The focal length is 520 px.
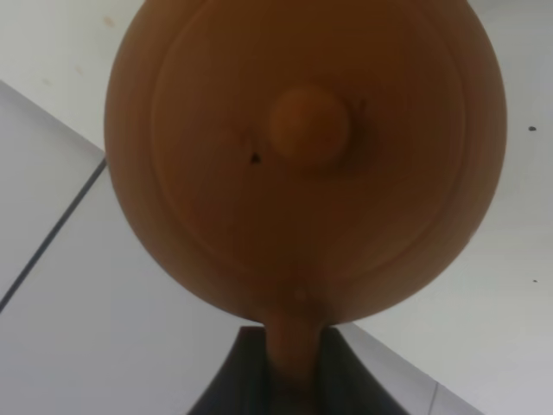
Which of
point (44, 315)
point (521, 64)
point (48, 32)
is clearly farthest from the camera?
point (44, 315)

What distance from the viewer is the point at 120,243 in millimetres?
366

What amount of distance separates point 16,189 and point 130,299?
10.5 centimetres

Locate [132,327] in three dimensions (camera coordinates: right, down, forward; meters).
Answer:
(-0.102, 0.087, 0.379)

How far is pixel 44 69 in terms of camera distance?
29.2 cm

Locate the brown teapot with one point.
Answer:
(302, 148)

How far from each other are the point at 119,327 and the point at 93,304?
0.98 inches

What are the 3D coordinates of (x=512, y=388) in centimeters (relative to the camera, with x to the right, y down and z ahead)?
(18.2, 14.1, 40.7)

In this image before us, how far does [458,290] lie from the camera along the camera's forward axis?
33.5 cm

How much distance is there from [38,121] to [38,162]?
27mm

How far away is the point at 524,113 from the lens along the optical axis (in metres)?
0.21

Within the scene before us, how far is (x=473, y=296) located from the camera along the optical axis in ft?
1.09

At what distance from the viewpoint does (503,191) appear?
0.25m

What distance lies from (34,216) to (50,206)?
0.01 metres

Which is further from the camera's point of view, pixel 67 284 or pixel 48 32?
pixel 67 284

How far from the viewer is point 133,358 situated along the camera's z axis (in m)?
0.38

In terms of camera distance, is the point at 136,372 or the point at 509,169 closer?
the point at 509,169

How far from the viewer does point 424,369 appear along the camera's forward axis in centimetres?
44.0
